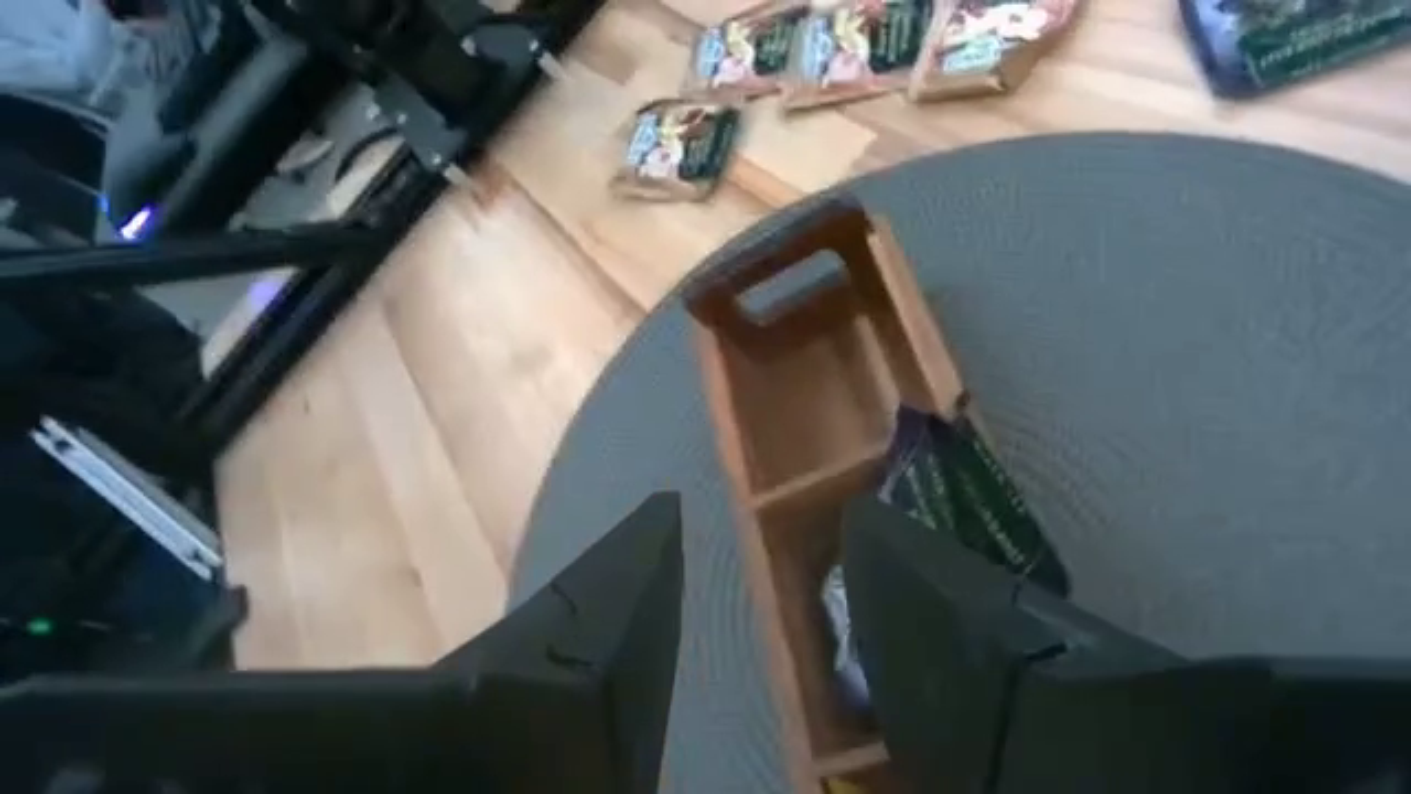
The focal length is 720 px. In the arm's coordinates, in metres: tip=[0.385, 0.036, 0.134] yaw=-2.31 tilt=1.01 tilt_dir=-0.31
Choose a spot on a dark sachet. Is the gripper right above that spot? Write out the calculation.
Dark sachet: at (971, 497)
Where the gripper would land: (998, 663)
Error right in the picture ≈ 0.014 m, after correcting for the viewing angle (in raw pixels, the point is left of the landing spot)
Error up in the picture ≈ 0.029 m
Picture right, in the arm's axes = (cos(yaw), sin(yaw)) = (cos(-2.31), sin(-2.31)) = (-0.674, -0.739)
Picture up, in the arm's axes = (-sin(yaw), cos(yaw)) = (0.739, -0.674)
Move = error right × picture right + error up × picture up = 0.014 × (-0.674, -0.739) + 0.029 × (0.739, -0.674) = (0.012, -0.030) m
Target = tip + move = (0.385, 0.036) + (0.012, -0.030) = (0.397, 0.006) m
Distance to move = √(0.012² + (-0.030)²) = 0.032 m
Lined up (within 0.02 m)? 0.032 ≥ 0.02, so no
